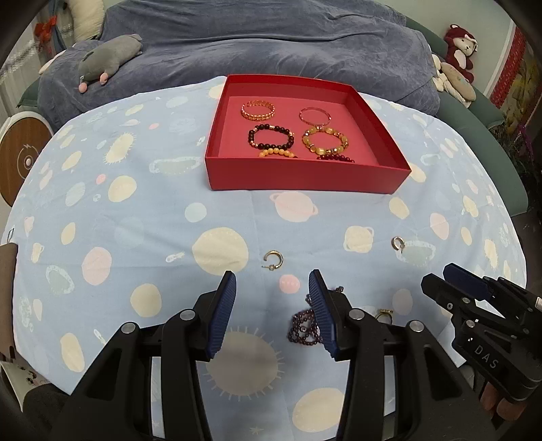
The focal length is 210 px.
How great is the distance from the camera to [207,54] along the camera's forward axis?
2.101 feet

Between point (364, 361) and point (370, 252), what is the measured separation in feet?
0.570

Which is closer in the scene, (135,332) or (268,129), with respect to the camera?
(135,332)

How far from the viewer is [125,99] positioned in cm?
35.3

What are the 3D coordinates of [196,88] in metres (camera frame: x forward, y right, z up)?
(0.367, -0.164, 0.287)

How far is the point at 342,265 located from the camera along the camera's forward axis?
197mm

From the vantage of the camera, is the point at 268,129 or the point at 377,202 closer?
the point at 377,202

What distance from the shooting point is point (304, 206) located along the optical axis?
0.228m

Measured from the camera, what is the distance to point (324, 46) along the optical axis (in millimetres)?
835

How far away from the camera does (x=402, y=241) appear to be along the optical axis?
0.216m

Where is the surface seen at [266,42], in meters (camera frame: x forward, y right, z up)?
(0.735, -0.023, 0.854)

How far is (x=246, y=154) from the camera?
261 mm

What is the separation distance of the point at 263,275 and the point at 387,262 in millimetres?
136

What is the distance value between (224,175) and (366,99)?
423 millimetres

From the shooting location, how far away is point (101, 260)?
0.172 m

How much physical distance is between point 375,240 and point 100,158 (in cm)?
41.8

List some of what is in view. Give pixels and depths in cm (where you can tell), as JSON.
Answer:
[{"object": "grey plush toy", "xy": [108, 61]}, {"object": "dark blue blanket", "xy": [271, 44], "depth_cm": 72.6}, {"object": "gold ring", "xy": [383, 312]}, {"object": "dark purple bead strand", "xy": [303, 327]}, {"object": "red tray", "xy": [305, 176], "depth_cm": 21.8}]
